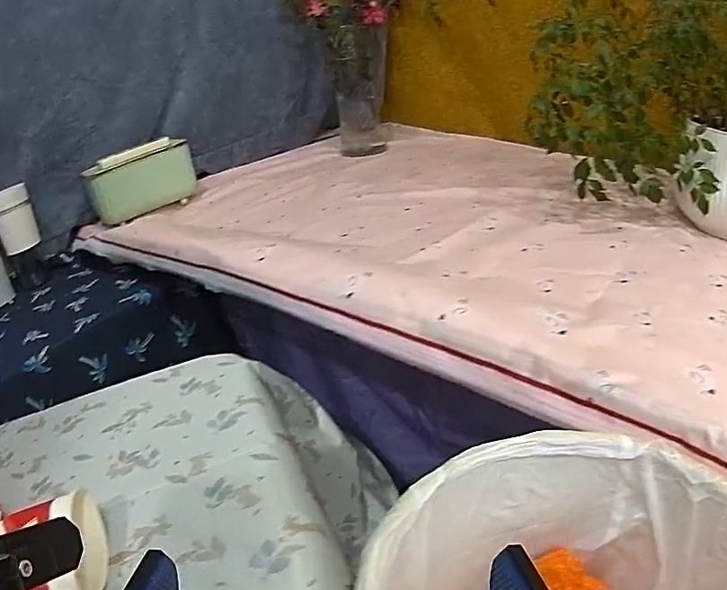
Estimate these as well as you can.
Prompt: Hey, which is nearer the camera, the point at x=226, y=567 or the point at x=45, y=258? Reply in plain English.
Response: Of the point at x=45, y=258 and the point at x=226, y=567, the one nearer the lens is the point at x=226, y=567.

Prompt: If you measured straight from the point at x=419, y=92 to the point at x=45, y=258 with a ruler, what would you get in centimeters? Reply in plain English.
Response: Straight-line distance, the point at x=419, y=92 to the point at x=45, y=258: 85.9 cm.

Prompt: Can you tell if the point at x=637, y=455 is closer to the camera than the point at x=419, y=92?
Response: Yes.

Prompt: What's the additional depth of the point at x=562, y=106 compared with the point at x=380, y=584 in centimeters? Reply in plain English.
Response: Relative to the camera, the point at x=562, y=106 is deeper than the point at x=380, y=584 by 39.0 cm.

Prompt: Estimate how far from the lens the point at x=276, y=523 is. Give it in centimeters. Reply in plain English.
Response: The point at x=276, y=523 lies at roughly 31.7 cm from the camera.

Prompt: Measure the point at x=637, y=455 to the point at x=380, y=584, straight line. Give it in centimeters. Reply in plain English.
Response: A string stretched from the point at x=637, y=455 to the point at x=380, y=584 would measure 18.9 cm.

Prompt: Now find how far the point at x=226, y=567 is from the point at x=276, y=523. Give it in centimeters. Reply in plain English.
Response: The Euclidean distance from the point at x=276, y=523 to the point at x=226, y=567 measures 4.3 cm.

